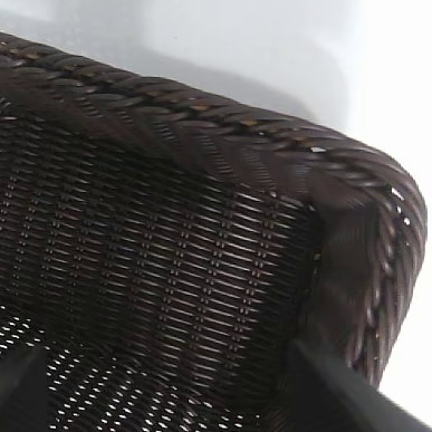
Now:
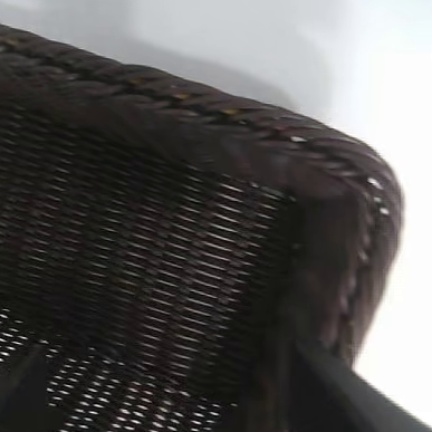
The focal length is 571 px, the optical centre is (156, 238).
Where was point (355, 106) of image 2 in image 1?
out of view
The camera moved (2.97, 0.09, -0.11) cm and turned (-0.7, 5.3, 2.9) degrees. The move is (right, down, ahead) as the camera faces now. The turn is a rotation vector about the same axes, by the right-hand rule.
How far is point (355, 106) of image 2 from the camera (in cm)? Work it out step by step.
Same point in image 1: out of view, so can't triangulate
Depth ≈ 31.8 cm
